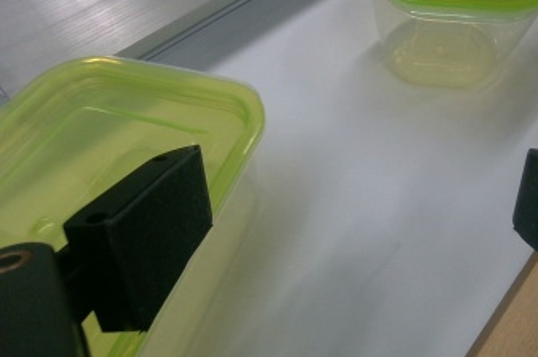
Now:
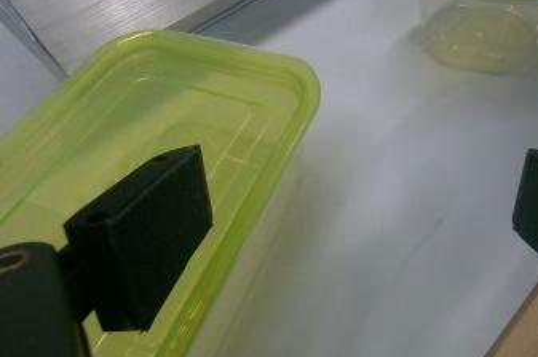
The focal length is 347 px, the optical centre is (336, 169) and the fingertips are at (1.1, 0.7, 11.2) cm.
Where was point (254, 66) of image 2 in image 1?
[201, 92]
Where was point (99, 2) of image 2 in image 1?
[52, 26]
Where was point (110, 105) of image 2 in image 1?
[52, 136]
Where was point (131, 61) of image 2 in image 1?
[73, 89]
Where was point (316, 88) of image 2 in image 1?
[261, 112]
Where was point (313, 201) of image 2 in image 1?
[270, 227]
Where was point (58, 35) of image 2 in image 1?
[5, 62]
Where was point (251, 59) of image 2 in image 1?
[198, 86]
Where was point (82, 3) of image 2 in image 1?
[33, 28]
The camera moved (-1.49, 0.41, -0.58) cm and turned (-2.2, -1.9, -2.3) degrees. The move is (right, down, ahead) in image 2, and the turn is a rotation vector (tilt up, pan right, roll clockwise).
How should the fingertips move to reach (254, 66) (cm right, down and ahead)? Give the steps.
Match in image 1: (201, 92)
Lens distortion: small
With the camera's turn undone = (201, 92) rotated by (2.2, 1.9, 2.3) degrees = (216, 74)
Parallax in x = 216 - 254 = -38 px
Pixels from centre = 216 - 336 = -120 px
Depth = (focal length * move right - pixels from centre * move ahead) / parallax = (347 * (-1.49) - (-120) * (-0.58)) / (-38) = (-517.03 - 69.6) / (-38) = -586.63 / (-38) = 15.4 cm
Right of the camera = (x - centre x) * depth / focal length = (254 - 336) * 15.4 / 347 = -3.6 cm
Down from the camera = (y - centre y) * depth / focal length = (66 - 169) * 15.4 / 347 = -4.6 cm
From the fingertips = (right, down, depth) - fingertips = (-3.6, -4.6, 15.4) - (1.1, 0.7, 11.2) = (-4.7, -5.3, 4.2) cm
Between the fingers? no
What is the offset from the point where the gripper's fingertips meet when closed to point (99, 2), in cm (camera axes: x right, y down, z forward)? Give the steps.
Match in image 1: (52, 26)
Lens distortion: small
With the camera's turn undone = (52, 26) rotated by (2.2, 1.9, 2.3) degrees = (72, 3)
Parallax in x = 72 - 99 = -27 px
Pixels from centre = 72 - 336 = -264 px
Depth = (focal length * move right - pixels from centre * move ahead) / parallax = (347 * (-1.49) - (-264) * (-0.58)) / (-27) = (-517.03 - 153.12) / (-27) = -670.15 / (-27) = 24.8 cm
Right of the camera ~ -17.2 cm
Down from the camera ~ -12.2 cm
From the fingertips = (right, down, depth) - fingertips = (-17.2, -12.2, 24.8) - (1.1, 0.7, 11.2) = (-18.3, -12.9, 13.6) cm
Between the fingers? no
